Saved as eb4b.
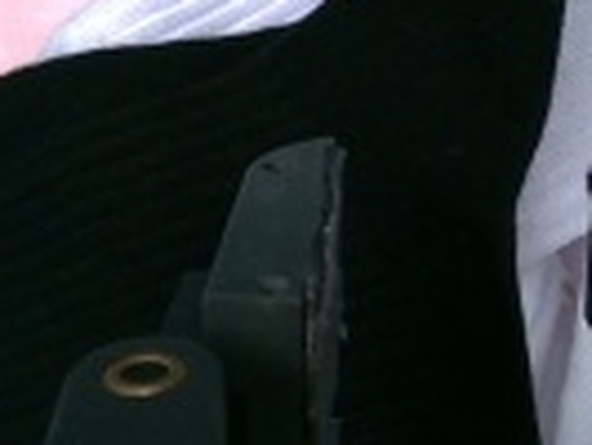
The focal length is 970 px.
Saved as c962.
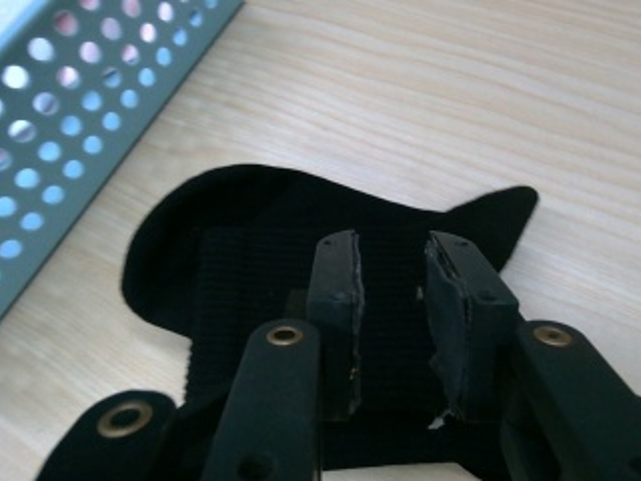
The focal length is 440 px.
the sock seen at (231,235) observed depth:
7.4 in
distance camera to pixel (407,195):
8.1 in
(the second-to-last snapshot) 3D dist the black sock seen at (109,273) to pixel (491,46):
2.3 in
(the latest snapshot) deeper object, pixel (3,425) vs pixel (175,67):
pixel (175,67)
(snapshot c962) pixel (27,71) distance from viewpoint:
7.0 in
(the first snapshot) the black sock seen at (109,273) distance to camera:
5.0 in
